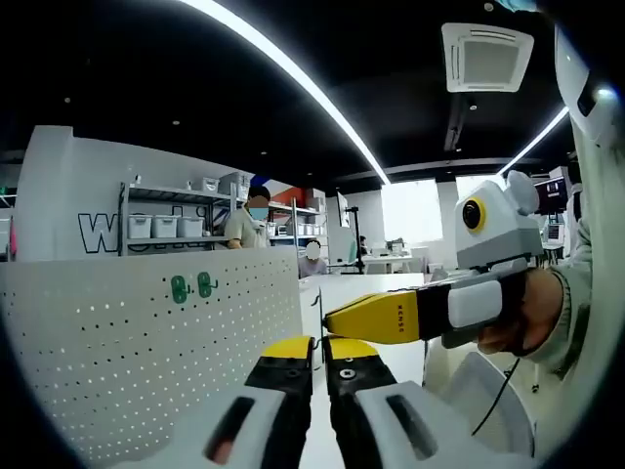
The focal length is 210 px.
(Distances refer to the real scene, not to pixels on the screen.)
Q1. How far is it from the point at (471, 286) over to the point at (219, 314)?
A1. Looks like 1.2ft.

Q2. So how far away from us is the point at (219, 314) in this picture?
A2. 1.1ft from the camera.

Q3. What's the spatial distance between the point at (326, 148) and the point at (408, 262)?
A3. 8.8ft or so.

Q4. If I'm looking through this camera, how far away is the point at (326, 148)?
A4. It's roughly 12.7ft from the lens.

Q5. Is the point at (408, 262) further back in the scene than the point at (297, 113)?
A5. yes

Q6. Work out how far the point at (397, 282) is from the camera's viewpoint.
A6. I'd estimate 5.1ft.

